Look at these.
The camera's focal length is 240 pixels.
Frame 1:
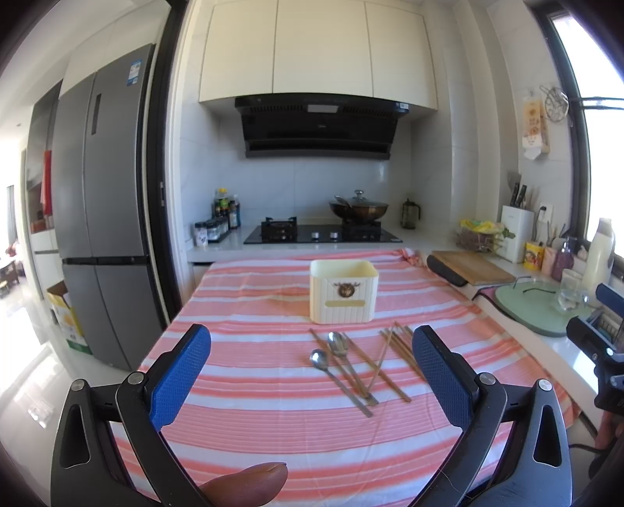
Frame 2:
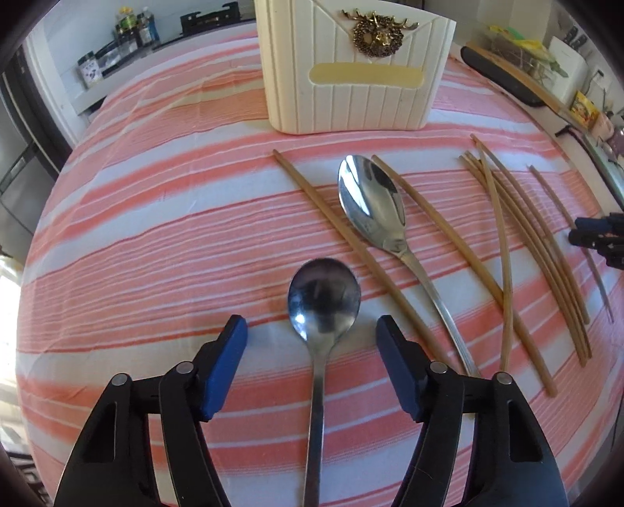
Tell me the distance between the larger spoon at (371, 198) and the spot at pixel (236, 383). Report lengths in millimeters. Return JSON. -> {"answer_mm": 127}
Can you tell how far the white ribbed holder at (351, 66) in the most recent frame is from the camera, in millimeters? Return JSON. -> {"answer_mm": 135}
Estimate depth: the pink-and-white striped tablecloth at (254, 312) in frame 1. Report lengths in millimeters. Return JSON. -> {"answer_mm": 619}
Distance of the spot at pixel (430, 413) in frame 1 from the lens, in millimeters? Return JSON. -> {"answer_mm": 298}
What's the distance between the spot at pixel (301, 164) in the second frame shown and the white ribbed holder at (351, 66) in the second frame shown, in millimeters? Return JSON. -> {"answer_mm": 89}
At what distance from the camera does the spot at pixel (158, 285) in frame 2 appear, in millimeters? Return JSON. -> {"answer_mm": 130}
